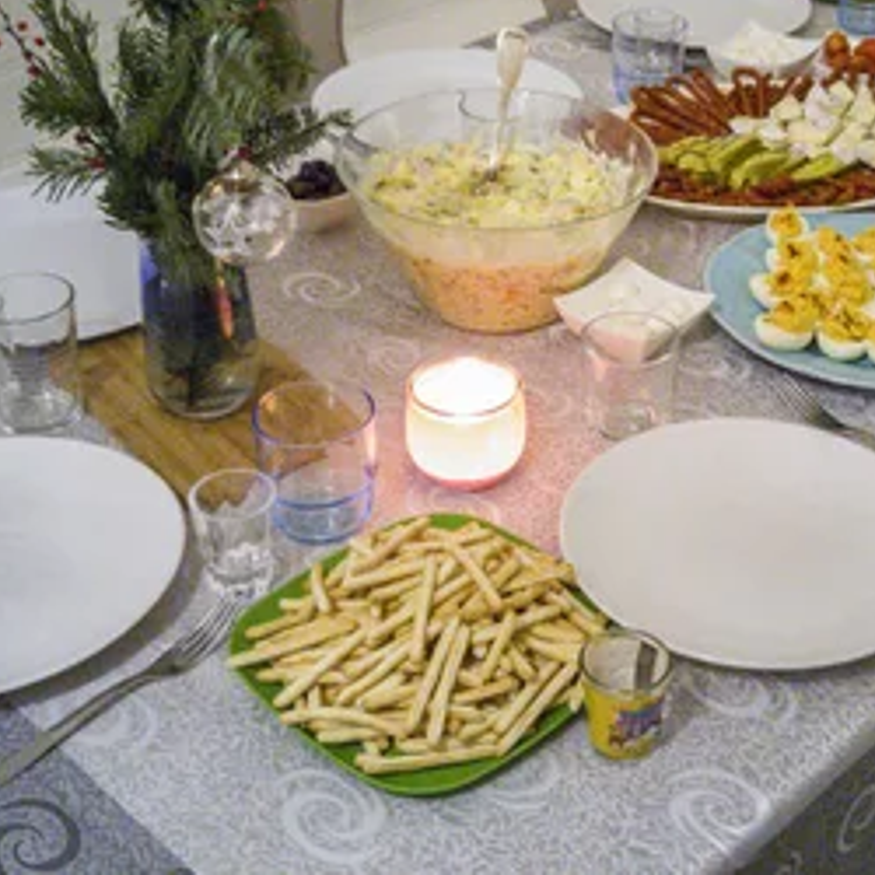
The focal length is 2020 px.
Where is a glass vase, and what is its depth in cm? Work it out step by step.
Location: (197, 337)
Endpoints: (187, 267), (215, 418)
Span in pixels = sqrt((215 - 187)^2 + (418 - 267)^2) = 154 px
Real span ≈ 10.4 cm
Distance = focal length * real span / span in pixels = 2020 * 10.4 / 154 = 136.4 cm
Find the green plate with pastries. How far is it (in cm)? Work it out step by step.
Location: (351, 750)
Endpoints: (236, 624), (554, 733)
Span in pixels = sqrt((554 - 236)^2 + (733 - 624)^2) = 336 px
Real span ≈ 18.2 cm
Distance = focal length * real span / span in pixels = 2020 * 18.2 / 336 = 109.4 cm
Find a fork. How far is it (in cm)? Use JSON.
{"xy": [113, 694], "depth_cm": 114.8}
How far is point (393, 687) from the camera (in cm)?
113.0
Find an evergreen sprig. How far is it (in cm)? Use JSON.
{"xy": [180, 50], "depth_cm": 126.5}
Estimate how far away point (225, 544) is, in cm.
123.5
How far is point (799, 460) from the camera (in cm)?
135.0
